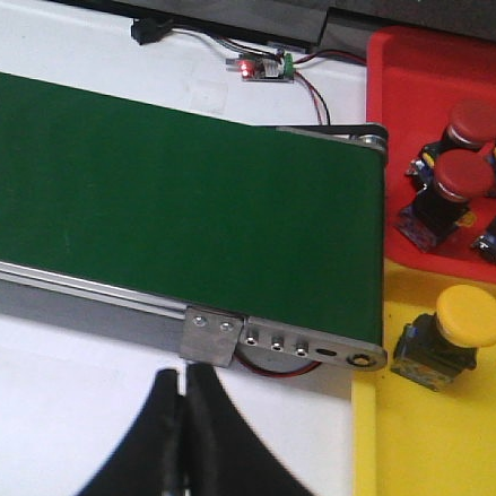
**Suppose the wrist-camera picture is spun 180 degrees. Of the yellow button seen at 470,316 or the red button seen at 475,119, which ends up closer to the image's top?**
the yellow button

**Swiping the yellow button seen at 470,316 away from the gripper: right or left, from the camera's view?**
right

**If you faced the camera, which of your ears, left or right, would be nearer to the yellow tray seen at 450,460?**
left

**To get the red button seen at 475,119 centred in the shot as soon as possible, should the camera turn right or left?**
right

